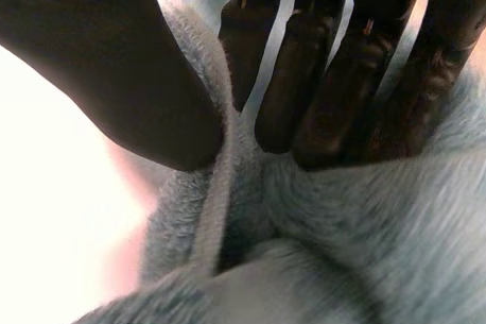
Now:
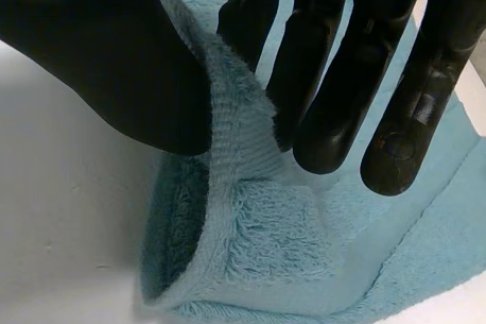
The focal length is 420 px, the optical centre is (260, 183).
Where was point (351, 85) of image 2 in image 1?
moved
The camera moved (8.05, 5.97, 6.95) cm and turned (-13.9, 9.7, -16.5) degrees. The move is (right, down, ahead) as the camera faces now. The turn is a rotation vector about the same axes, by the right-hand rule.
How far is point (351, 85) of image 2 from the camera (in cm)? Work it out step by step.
Same point in image 1: it moved, so can't triangulate
Depth by eye: about 12.0 cm
